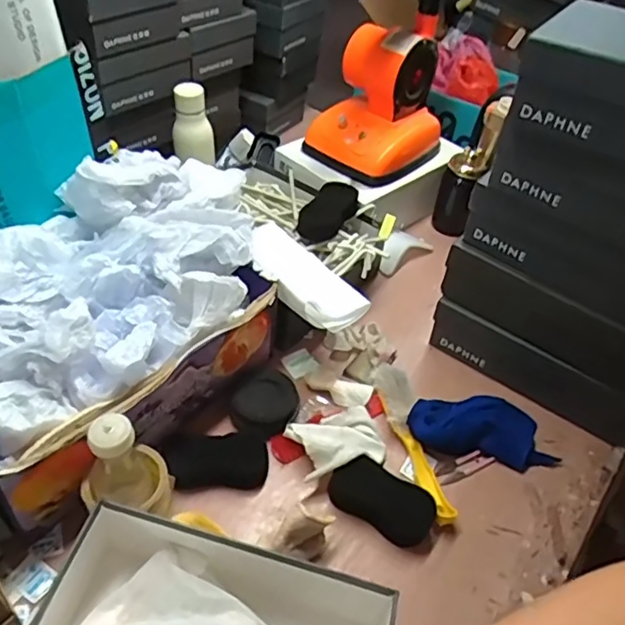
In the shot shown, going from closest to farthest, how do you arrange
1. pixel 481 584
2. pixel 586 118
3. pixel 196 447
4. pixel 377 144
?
pixel 586 118 → pixel 481 584 → pixel 196 447 → pixel 377 144

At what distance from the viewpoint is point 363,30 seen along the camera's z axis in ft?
3.14

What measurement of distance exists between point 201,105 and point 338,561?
2.268 feet

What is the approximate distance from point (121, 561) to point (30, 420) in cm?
17.6

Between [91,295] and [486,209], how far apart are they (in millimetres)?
486

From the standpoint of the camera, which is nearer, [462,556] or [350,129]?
[462,556]

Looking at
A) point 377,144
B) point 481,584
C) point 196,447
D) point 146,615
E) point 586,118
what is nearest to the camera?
point 146,615

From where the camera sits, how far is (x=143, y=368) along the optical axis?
2.121ft

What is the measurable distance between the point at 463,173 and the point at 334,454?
0.56 m

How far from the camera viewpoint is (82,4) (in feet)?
2.68

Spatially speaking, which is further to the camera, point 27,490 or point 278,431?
point 278,431

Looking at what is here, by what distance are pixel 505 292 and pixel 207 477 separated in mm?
449

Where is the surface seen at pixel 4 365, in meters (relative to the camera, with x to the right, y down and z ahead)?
(-0.318, 0.055, 0.623)

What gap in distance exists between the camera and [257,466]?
74.7cm

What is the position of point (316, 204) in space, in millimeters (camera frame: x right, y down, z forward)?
(6, -170, 955)

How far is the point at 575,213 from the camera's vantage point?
68.1 centimetres

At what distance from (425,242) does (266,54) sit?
47.1 centimetres

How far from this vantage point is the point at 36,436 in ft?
1.95

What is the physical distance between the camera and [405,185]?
105.0 centimetres

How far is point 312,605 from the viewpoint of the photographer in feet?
2.03

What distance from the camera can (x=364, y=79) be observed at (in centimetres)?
100.0

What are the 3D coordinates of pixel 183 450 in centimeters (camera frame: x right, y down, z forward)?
(-15.8, 16.9, 74.1)

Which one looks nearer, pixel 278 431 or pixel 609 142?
pixel 609 142
